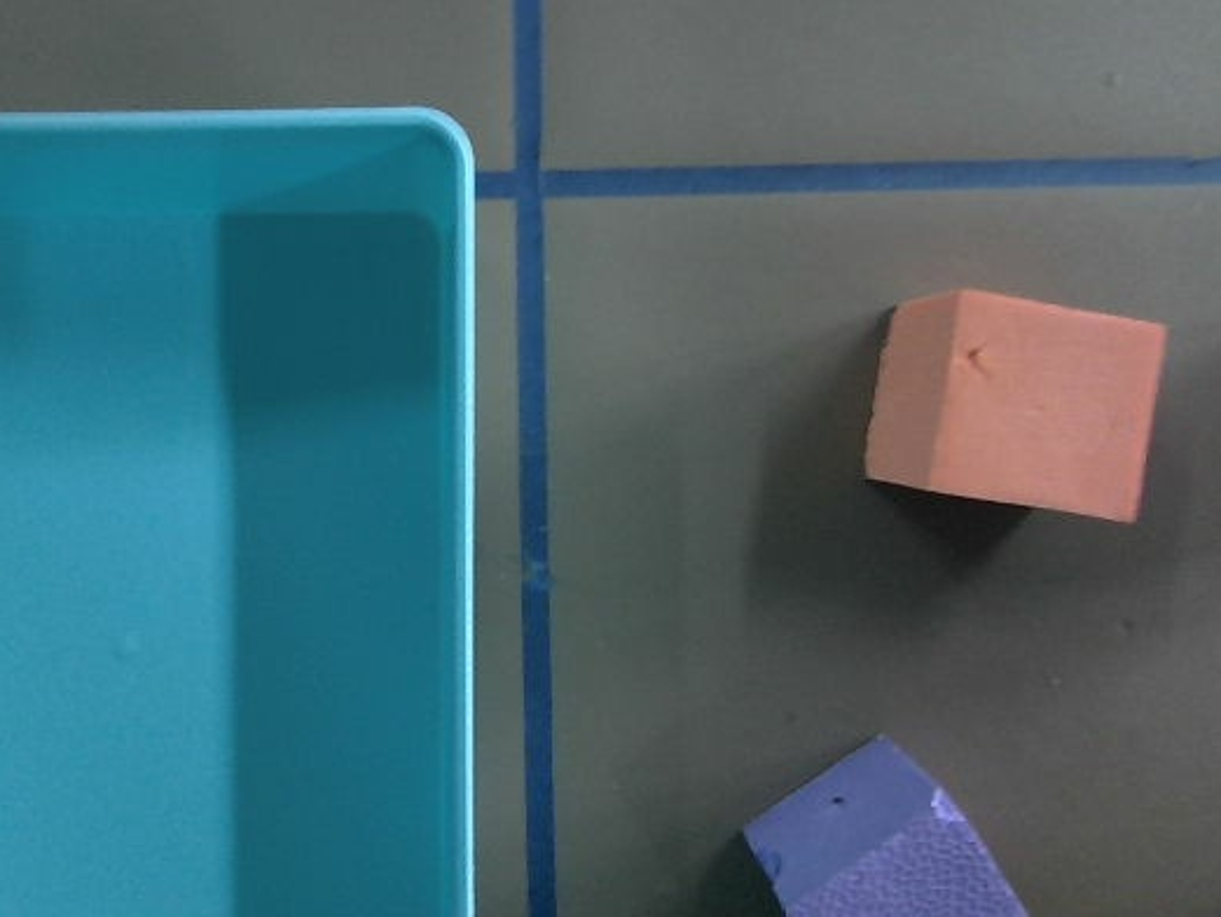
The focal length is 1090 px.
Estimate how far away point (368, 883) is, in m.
0.377
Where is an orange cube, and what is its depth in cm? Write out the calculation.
Position in the image: (1013, 401)
Edges: (998, 500), (1031, 303)
Span in the image = sqrt((1031 - 998)^2 + (500 - 303)^2) = 200 px
True span: about 5.9 cm
Distance = focal length * true span / span in the image = 1090 * 5.9 / 200 = 32.2 cm
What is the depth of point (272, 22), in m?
0.384
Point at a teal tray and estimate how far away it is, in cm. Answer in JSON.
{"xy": [104, 389], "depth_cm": 37.9}
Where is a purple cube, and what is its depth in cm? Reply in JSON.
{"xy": [868, 840], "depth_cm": 33.1}
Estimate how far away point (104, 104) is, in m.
0.383
